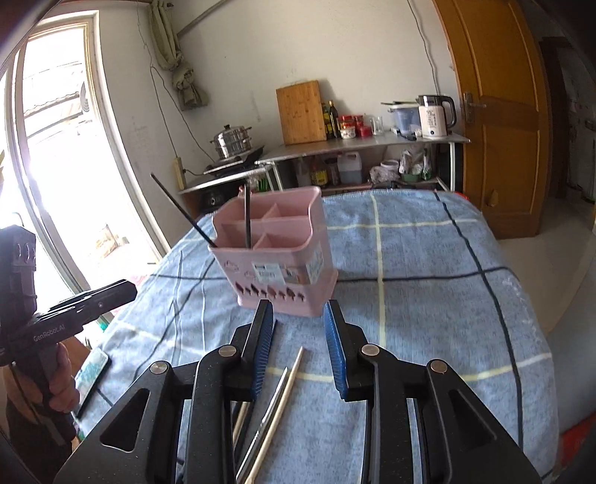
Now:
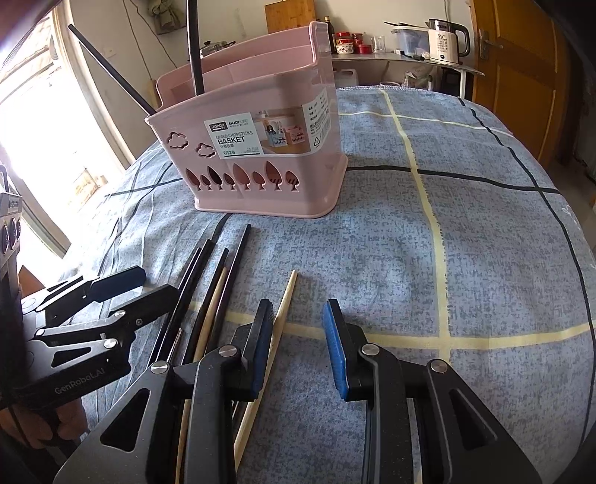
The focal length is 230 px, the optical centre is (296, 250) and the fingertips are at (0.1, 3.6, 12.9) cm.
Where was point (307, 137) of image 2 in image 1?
[308, 278]
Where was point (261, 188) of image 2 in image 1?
[283, 298]
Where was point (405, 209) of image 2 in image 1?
[367, 310]
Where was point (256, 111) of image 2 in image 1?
[281, 263]
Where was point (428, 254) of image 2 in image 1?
[375, 337]
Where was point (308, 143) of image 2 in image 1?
[309, 280]
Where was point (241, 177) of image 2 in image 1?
[272, 292]
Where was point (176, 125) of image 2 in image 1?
[231, 258]
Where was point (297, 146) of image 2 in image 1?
[303, 282]
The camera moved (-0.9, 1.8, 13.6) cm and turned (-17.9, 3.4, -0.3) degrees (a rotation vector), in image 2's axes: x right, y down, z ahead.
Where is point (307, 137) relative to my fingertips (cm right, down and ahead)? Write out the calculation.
Match in image 1: (308, 278)
Lens distortion: too large to triangulate
Estimated depth ≈ 12.8 cm
Right of the camera ≈ 0.7 cm
Down from the camera ≈ -6.9 cm
Offset = (right, down, depth) − fingertips = (0.7, -6.9, 12.8) − (0.1, 3.6, 12.9) = (0.6, -10.5, -0.1) cm
Between the fingers? no
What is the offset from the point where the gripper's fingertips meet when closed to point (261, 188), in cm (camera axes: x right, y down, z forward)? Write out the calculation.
Match in image 1: (283, 298)
Lens distortion: too large to triangulate
Estimated depth ≈ 17.7 cm
Right of the camera ≈ -2.8 cm
Down from the camera ≈ -4.9 cm
Offset = (right, down, depth) − fingertips = (-2.8, -4.9, 17.7) − (0.1, 3.6, 12.9) = (-2.9, -8.5, 4.8) cm
Between the fingers? no
